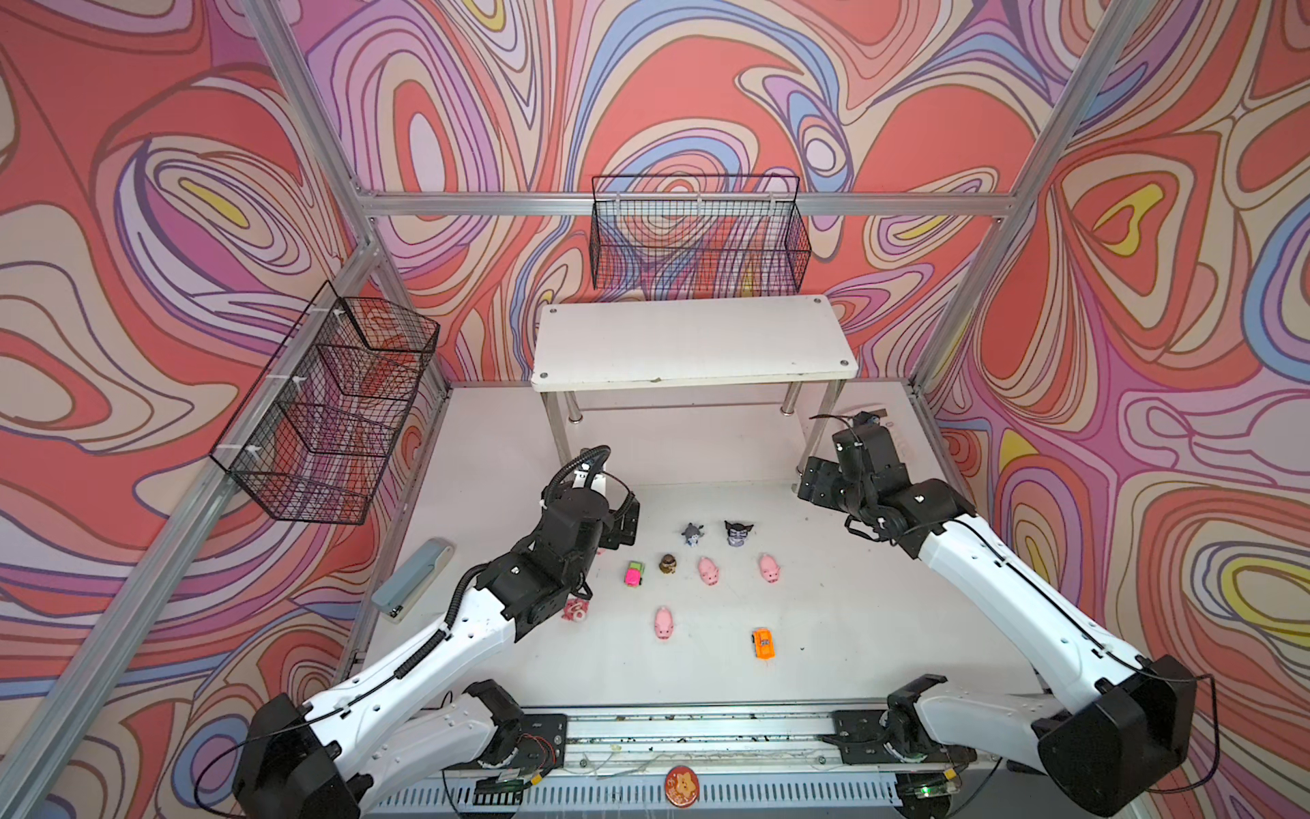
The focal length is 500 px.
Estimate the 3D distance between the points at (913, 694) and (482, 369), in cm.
108.6
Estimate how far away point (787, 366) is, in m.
0.776
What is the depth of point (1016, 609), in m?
0.458
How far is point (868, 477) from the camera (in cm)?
59.5
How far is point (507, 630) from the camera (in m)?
0.516
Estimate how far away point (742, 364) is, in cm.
77.9
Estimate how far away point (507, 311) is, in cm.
110.7
